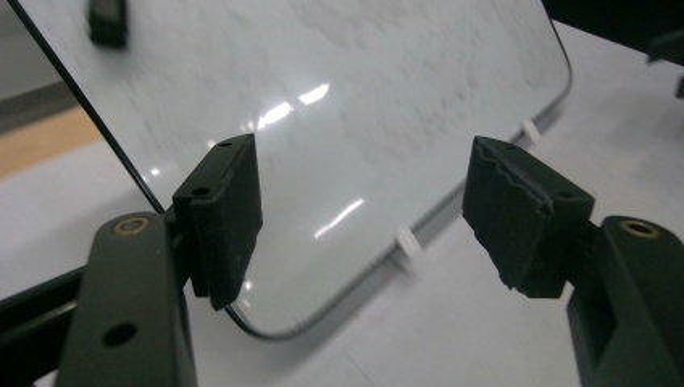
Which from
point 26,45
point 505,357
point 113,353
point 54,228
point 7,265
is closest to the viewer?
point 113,353

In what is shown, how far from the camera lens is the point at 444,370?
212mm

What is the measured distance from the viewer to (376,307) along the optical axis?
0.773ft

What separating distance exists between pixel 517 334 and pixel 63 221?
34.2cm

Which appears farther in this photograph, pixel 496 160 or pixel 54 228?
pixel 54 228

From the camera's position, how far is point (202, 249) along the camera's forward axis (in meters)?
0.079

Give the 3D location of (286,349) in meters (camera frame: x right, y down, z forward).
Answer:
(-0.035, 0.096, 0.217)

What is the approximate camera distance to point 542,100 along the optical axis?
0.328m

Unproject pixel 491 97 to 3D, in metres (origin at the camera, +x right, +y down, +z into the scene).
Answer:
(0.125, -0.081, 0.293)

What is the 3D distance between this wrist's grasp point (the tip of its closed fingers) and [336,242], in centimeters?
10.9

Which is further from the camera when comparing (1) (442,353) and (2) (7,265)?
(2) (7,265)

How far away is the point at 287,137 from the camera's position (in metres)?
0.203

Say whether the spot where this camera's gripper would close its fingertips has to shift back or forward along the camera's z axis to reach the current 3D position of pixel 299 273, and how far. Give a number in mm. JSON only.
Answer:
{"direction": "forward", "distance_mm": 91}

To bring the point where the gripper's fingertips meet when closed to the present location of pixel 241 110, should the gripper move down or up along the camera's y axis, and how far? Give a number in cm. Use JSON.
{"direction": "up", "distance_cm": 4.1}

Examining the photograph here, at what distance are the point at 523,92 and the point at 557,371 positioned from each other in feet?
0.747

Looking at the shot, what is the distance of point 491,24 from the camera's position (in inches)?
11.98

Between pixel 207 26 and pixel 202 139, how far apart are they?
0.062 metres

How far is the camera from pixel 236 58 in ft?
0.634

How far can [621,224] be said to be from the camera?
7.3 centimetres

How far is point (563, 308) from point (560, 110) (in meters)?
0.236

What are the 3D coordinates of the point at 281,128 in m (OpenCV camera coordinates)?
(-0.035, -0.038, 0.202)

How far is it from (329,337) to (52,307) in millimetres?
177

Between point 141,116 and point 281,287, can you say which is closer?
point 141,116

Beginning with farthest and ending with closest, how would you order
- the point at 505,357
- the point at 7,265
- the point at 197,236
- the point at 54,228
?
the point at 54,228
the point at 7,265
the point at 505,357
the point at 197,236

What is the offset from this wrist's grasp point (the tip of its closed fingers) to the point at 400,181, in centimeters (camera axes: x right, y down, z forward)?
(3.5, -0.4, 13.1)

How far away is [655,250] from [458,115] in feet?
0.726

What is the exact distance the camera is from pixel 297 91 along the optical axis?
20.9 cm
